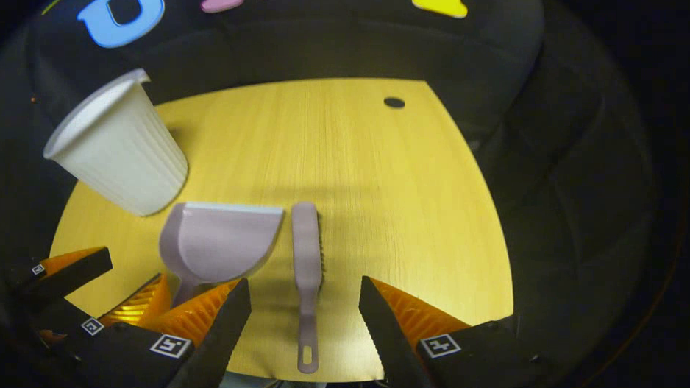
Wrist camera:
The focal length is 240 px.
dustpan (x, y) - (215, 241)
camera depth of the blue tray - Blue tray not visible.
can see the bin - Yes.
